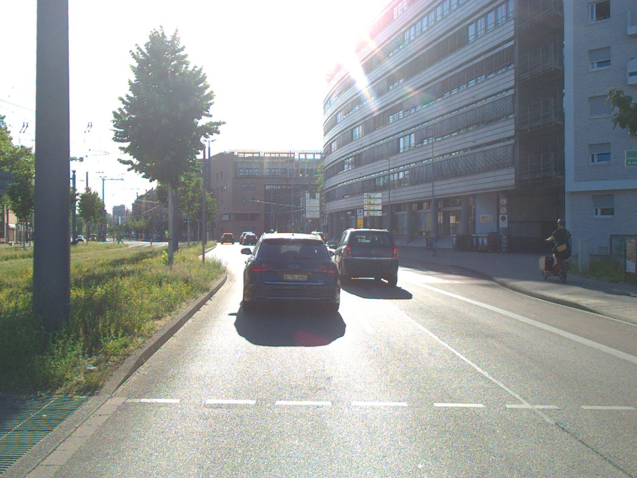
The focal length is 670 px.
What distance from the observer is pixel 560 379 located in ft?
24.4

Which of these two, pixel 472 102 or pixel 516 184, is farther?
pixel 472 102

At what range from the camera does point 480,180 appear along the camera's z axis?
166 feet

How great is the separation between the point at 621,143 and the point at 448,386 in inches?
1480

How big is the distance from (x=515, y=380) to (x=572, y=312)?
285 inches

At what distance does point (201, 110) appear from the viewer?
1758 cm

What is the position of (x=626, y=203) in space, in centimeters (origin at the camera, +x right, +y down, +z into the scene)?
(1847, -204, 4019)

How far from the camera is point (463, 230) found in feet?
179

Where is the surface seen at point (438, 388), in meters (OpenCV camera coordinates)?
(1.26, 1.49, 7.03)

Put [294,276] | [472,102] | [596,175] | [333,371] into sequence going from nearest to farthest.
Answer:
[333,371]
[294,276]
[596,175]
[472,102]

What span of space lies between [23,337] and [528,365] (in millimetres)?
5814

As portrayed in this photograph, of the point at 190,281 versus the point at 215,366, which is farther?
the point at 190,281

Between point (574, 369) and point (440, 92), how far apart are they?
5188 centimetres

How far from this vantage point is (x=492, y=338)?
10.2 metres

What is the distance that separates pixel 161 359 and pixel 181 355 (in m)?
0.28

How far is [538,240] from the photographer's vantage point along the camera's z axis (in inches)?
2099

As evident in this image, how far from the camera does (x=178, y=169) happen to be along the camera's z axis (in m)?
17.7

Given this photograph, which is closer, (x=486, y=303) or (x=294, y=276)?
(x=294, y=276)

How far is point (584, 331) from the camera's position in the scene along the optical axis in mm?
11785

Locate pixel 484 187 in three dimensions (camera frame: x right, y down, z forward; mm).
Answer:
(12491, -3689, 50290)

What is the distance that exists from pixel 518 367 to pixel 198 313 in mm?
6406

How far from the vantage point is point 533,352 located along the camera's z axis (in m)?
9.15

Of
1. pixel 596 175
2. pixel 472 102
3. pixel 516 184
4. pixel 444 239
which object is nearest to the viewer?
pixel 596 175
